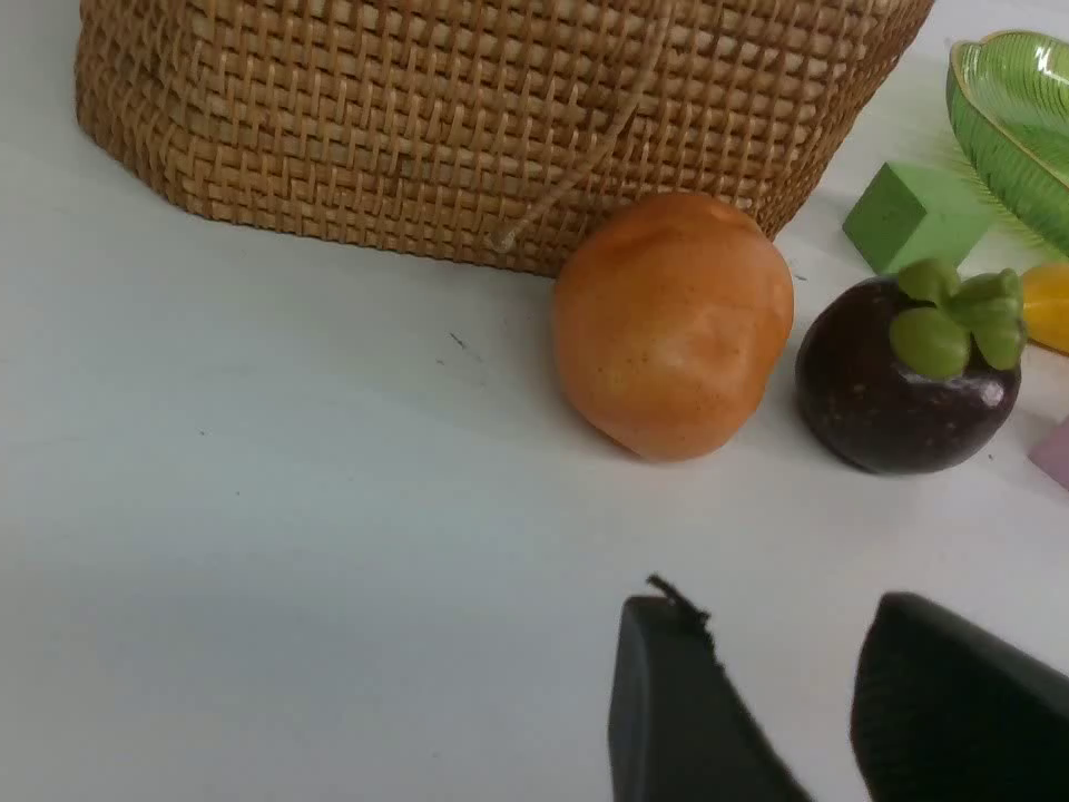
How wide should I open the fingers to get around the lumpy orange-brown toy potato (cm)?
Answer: Somewhere near 6.5 centimetres.
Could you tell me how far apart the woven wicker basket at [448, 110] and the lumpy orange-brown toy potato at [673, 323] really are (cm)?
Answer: Somewhere around 9.1 centimetres.
